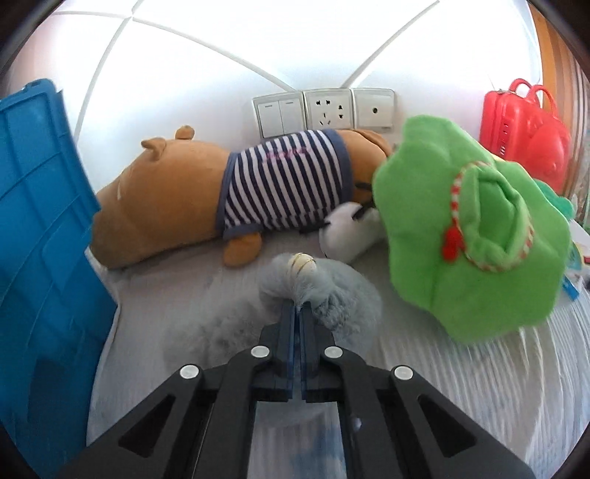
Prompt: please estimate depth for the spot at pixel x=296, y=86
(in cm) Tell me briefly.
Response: The spot at pixel x=296, y=86 has a depth from the camera of 29.6cm.

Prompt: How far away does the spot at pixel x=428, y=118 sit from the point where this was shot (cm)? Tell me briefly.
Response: The spot at pixel x=428, y=118 appears at a camera distance of 15.8cm.

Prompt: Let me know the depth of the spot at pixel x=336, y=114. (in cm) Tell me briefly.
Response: The distance from the camera to the spot at pixel x=336, y=114 is 32.8cm.

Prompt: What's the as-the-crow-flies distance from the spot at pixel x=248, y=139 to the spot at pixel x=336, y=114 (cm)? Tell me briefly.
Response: The spot at pixel x=248, y=139 and the spot at pixel x=336, y=114 sit about 15.5cm from each other.

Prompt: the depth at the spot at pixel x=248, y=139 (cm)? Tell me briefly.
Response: The camera is separated from the spot at pixel x=248, y=139 by 34.3cm.

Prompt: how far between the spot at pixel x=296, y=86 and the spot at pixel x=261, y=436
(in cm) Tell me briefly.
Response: The straight-line distance between the spot at pixel x=296, y=86 and the spot at pixel x=261, y=436 is 44.0cm.

